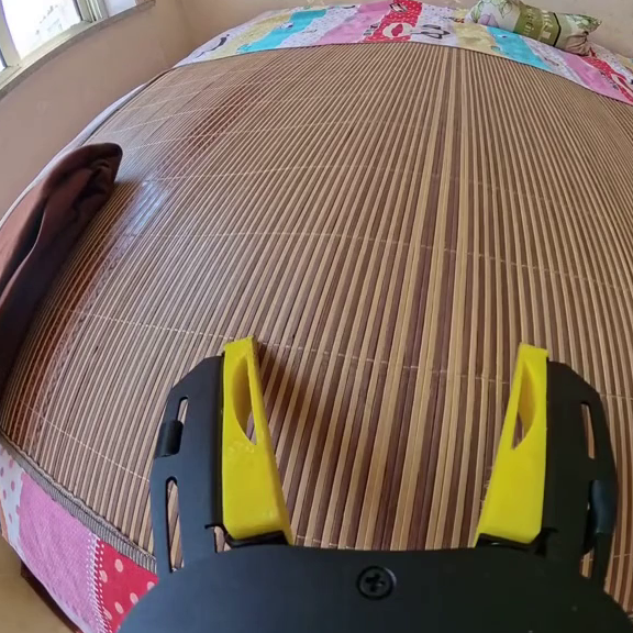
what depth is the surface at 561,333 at 187 mm.
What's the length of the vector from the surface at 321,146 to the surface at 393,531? 397 mm.
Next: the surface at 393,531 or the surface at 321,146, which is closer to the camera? The surface at 393,531.
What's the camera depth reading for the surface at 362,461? 174 mm.
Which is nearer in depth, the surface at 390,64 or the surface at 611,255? The surface at 611,255.
